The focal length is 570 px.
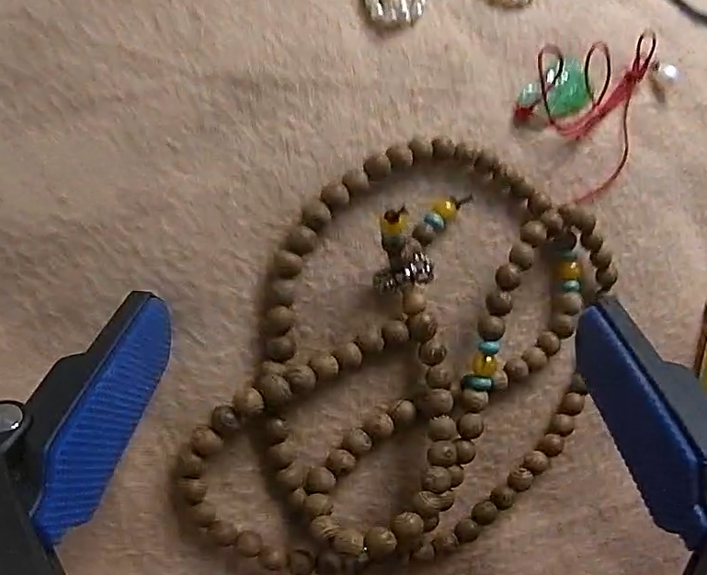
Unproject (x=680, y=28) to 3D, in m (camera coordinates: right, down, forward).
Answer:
(0.128, -0.093, 0.175)

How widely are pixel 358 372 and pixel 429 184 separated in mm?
50

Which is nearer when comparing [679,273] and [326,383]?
[326,383]

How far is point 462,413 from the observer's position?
139 millimetres

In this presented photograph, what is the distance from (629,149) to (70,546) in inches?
7.51

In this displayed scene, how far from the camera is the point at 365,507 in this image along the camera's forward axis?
0.131 m

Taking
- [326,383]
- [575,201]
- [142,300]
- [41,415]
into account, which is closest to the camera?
[41,415]

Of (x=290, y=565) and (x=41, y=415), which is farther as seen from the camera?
(x=290, y=565)

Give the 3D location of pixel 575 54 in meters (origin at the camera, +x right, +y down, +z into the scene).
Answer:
(0.071, -0.071, 0.158)

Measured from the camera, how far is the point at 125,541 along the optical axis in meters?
0.115

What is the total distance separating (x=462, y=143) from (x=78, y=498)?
0.119m

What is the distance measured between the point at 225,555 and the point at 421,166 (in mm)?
107

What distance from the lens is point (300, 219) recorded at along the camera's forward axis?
0.130m

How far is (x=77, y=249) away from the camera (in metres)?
0.116

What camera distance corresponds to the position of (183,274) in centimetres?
12.2

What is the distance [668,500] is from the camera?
71mm

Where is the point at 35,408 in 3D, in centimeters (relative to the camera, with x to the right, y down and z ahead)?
(-4.9, 2.2, 7.8)

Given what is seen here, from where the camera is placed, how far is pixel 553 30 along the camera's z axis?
156 mm

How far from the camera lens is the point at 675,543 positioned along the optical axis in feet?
0.524

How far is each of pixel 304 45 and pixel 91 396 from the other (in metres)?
0.098

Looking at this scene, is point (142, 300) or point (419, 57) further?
point (419, 57)

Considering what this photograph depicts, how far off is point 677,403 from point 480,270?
7.3 cm

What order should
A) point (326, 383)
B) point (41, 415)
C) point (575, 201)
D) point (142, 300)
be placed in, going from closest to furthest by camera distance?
point (41, 415) → point (142, 300) → point (326, 383) → point (575, 201)
